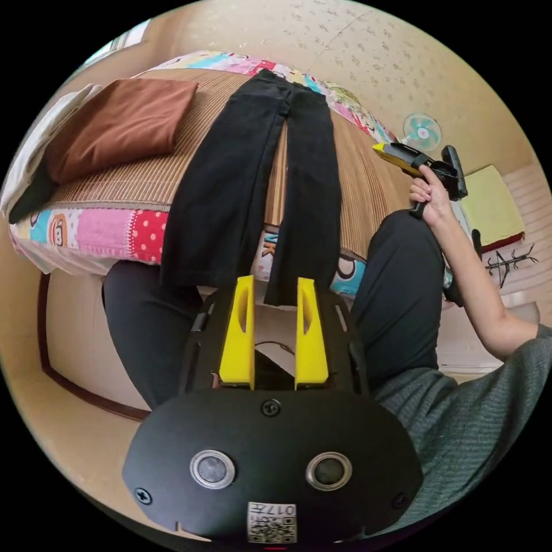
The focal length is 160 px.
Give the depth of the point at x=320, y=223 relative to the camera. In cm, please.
That's 29.6 cm.
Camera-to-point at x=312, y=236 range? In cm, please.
Around 28.3 cm.
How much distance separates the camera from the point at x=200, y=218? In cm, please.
Depth: 20.2 cm.
